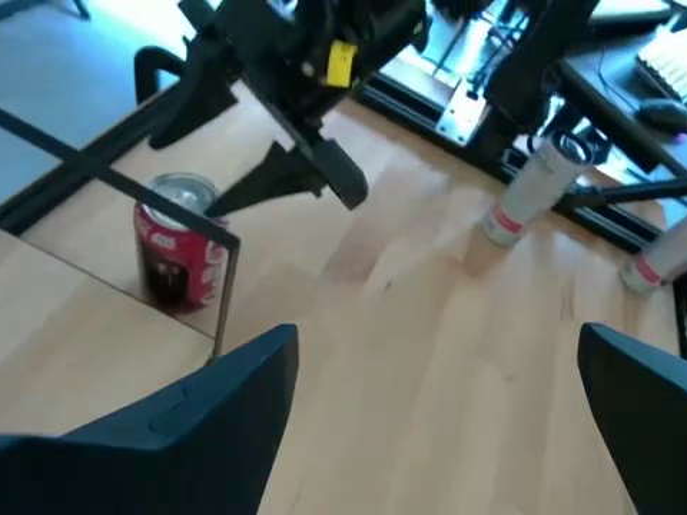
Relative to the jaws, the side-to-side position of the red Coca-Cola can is 16.4 cm to the left.
